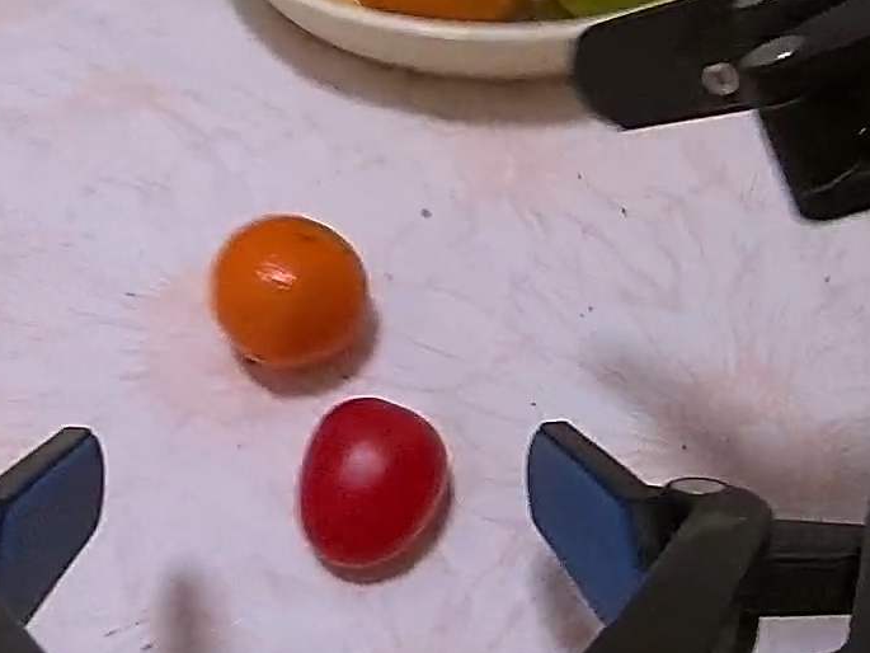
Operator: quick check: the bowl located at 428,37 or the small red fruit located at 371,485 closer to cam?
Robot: the small red fruit
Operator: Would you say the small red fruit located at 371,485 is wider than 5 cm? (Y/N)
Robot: N
